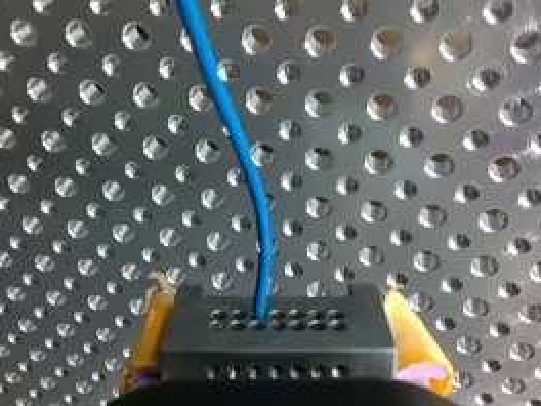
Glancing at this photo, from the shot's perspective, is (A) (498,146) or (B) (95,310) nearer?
(A) (498,146)

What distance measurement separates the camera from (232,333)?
0.110 meters

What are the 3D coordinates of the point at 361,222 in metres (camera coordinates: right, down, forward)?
(0.033, 0.007, 0.226)

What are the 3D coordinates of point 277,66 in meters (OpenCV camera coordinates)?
(0.002, -0.044, 0.200)

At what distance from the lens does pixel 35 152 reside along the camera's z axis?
0.779ft

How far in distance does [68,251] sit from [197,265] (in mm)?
57

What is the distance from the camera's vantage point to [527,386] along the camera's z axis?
0.831 feet

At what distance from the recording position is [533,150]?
0.199 meters

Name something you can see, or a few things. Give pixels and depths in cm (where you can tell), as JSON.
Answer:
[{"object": "black connector", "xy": [277, 329], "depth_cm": 11.1}, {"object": "blue cable", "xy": [238, 142]}]

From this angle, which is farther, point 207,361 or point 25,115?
point 25,115

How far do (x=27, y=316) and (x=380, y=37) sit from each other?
8.18 inches

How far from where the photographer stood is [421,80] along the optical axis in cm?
19.5

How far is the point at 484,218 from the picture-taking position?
217 mm

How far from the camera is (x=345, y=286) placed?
0.245 meters

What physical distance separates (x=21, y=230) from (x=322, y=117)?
0.461 ft

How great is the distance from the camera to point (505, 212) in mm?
212

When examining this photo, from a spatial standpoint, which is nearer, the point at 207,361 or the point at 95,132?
the point at 207,361
